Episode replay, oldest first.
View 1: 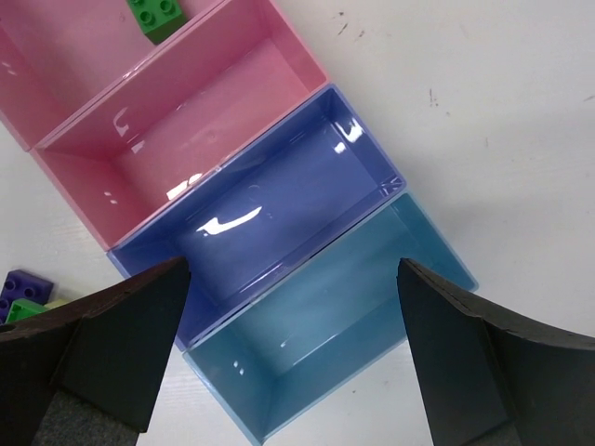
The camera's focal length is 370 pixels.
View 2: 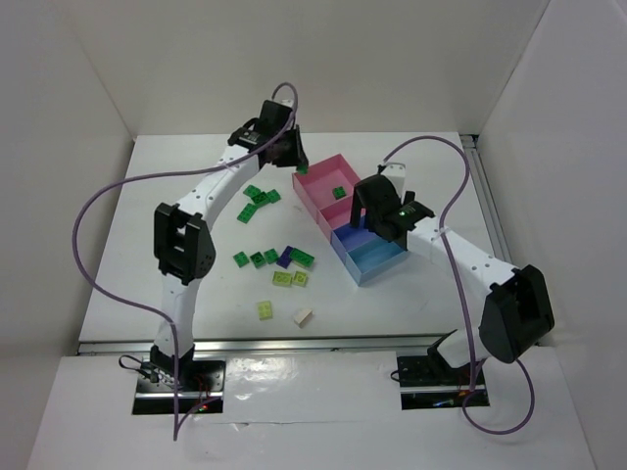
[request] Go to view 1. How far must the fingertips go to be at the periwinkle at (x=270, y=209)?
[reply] ~0.137 m
